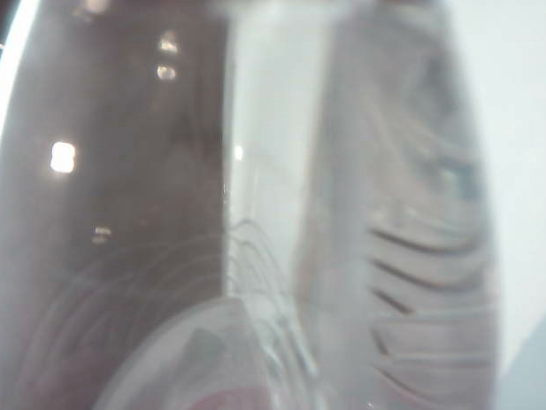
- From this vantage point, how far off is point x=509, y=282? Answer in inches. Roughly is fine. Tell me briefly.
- Point x=509, y=282 has a depth from the camera of 7 in.
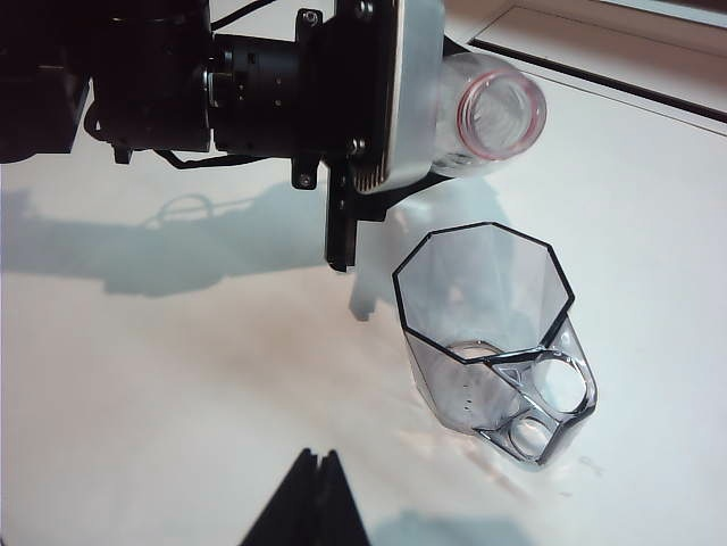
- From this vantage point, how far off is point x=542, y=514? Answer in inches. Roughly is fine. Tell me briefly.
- Point x=542, y=514 has a depth from the camera of 10 in.
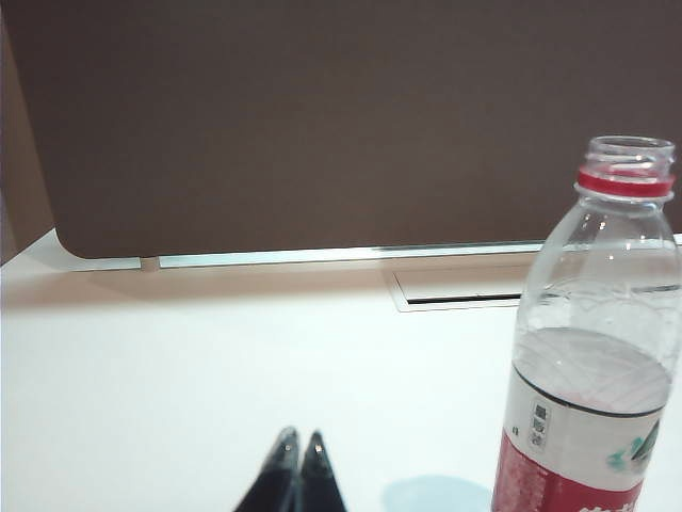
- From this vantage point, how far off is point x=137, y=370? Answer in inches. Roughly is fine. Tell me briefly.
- Point x=137, y=370 has a depth from the camera of 17 in.
